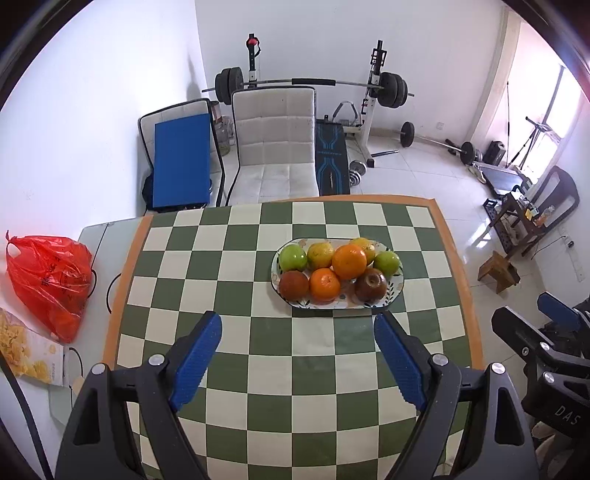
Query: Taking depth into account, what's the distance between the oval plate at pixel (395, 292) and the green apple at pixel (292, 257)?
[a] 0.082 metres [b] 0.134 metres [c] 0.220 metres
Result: [c] 0.220 metres
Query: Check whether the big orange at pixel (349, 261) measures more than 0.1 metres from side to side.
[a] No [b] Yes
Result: [a] No
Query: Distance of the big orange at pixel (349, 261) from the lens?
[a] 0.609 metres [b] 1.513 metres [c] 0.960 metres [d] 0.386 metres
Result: [d] 0.386 metres
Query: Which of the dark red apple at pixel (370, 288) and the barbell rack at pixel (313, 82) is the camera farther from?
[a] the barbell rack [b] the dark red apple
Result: [a] the barbell rack
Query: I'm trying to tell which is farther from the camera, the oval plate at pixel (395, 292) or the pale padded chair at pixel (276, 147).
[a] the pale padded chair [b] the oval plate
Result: [a] the pale padded chair
